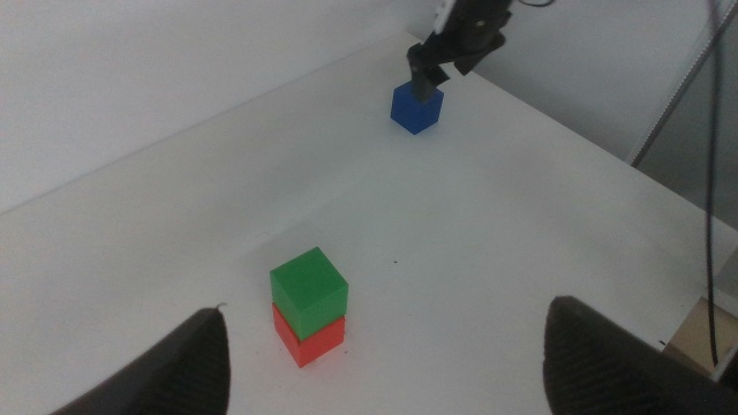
How far past the fingertips, in the pointing direction, is the green cube? 0.290m
how much left or right till im lined up with the green cube 0.055m to the left
